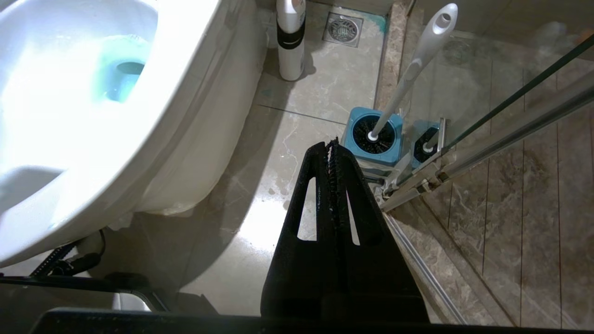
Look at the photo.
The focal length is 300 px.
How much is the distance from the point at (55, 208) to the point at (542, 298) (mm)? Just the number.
829

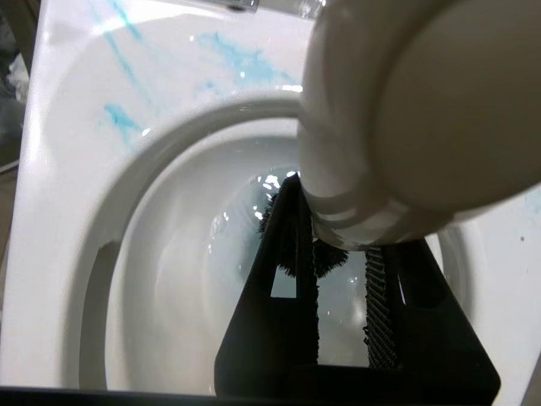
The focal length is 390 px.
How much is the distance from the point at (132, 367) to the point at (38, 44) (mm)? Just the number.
257

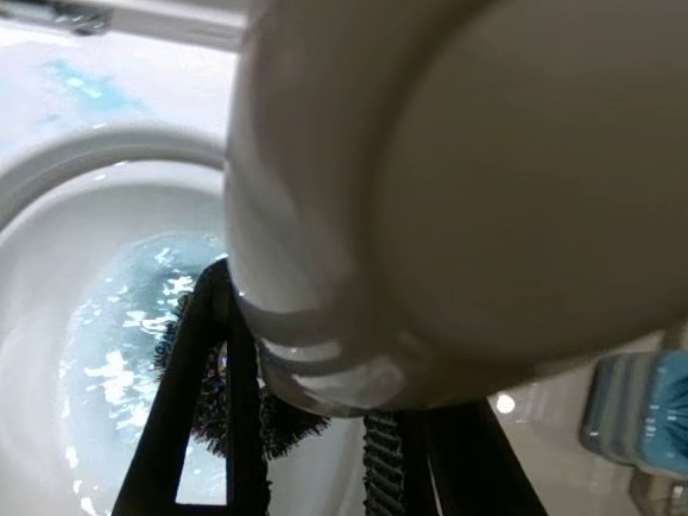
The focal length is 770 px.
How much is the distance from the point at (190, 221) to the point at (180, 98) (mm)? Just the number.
134

